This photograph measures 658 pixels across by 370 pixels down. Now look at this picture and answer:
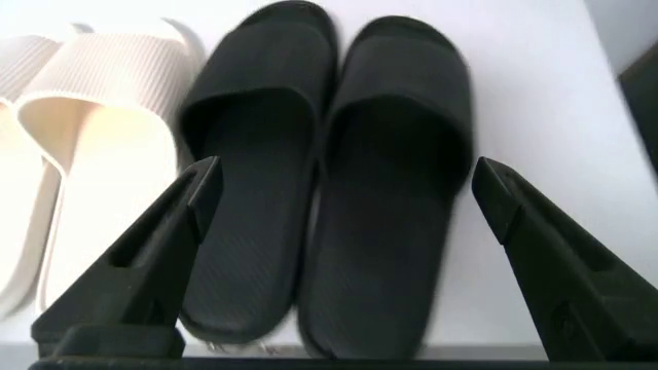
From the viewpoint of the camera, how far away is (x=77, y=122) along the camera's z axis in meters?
0.275

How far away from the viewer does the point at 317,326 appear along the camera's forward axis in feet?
0.644

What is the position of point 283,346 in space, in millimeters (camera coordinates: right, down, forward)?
(-28, 102, 210)

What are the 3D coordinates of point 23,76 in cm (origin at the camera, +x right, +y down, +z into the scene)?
(-22.0, -7.8, 24.1)

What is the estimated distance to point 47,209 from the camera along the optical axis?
0.268 metres

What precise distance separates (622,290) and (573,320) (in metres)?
0.012

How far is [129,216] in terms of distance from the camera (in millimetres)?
257

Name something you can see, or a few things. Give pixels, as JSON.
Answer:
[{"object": "black slippers", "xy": [396, 154]}]

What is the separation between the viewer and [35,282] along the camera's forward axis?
24.4cm

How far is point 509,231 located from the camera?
0.343ft

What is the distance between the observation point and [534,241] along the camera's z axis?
0.308 ft

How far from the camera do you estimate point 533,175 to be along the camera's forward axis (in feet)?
0.819
